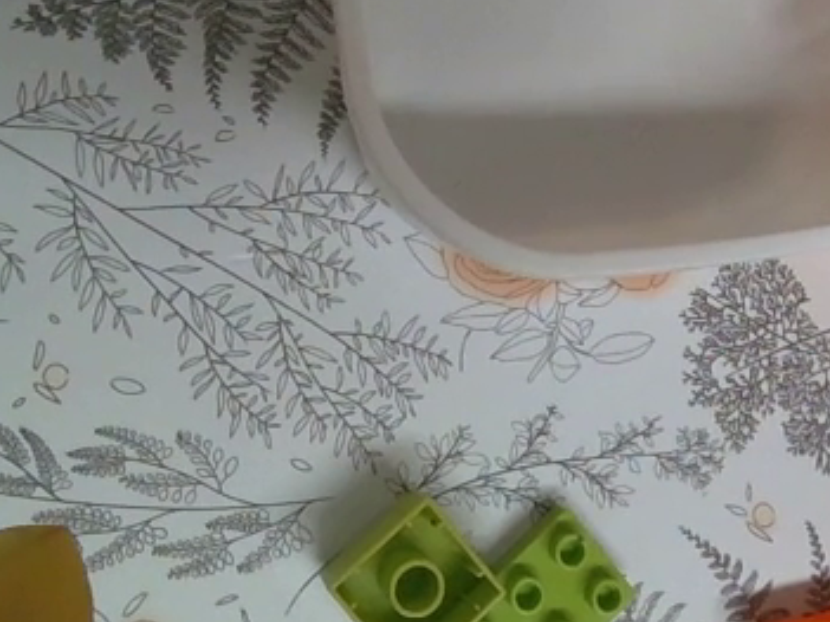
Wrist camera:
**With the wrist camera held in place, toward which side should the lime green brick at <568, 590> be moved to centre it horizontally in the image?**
Left.

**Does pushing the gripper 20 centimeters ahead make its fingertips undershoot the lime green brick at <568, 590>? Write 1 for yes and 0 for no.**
0

